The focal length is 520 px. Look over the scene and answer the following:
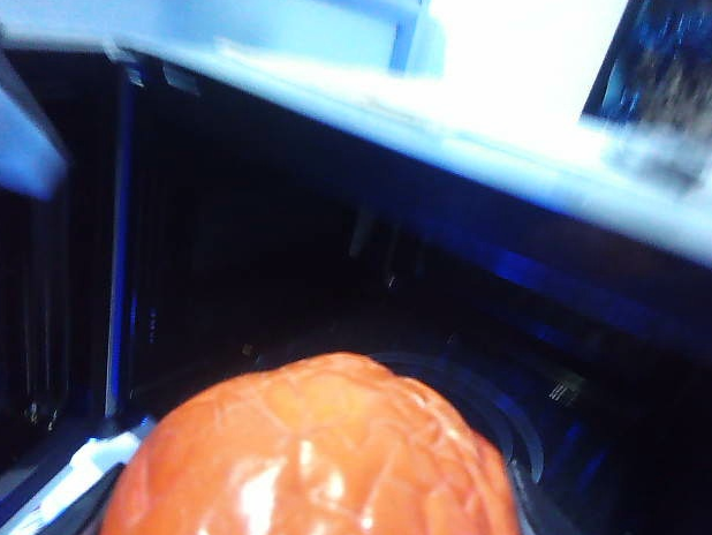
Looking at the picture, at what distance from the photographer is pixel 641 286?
0.148m

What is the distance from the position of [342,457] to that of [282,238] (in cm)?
35.9

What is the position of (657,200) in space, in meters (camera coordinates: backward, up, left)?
(-0.167, 0.022, -0.097)

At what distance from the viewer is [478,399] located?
0.415m

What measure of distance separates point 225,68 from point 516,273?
0.148 meters

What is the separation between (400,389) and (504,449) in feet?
1.011

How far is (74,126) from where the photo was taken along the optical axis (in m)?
0.247

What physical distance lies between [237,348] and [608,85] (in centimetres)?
45.0

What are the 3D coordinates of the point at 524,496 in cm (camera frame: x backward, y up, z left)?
(-8.7, -3.8, -2.8)

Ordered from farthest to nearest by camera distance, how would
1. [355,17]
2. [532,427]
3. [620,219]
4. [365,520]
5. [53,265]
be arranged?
[355,17] > [532,427] > [53,265] > [620,219] > [365,520]

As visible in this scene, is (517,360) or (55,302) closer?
(55,302)

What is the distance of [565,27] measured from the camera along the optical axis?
0.660 metres

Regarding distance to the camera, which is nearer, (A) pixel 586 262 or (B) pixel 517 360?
(A) pixel 586 262

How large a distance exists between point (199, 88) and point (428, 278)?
0.371m

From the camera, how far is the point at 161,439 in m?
0.088

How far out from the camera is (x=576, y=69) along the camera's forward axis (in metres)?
0.662

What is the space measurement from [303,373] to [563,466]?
1.111 feet

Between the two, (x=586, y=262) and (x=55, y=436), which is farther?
(x=55, y=436)

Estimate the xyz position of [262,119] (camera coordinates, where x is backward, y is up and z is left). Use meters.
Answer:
(-0.218, 0.061, 0.039)

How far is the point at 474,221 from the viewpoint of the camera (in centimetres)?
17.3

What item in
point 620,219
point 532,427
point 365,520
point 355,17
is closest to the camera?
point 365,520

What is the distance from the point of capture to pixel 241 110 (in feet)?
0.736

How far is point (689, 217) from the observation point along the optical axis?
0.501 ft
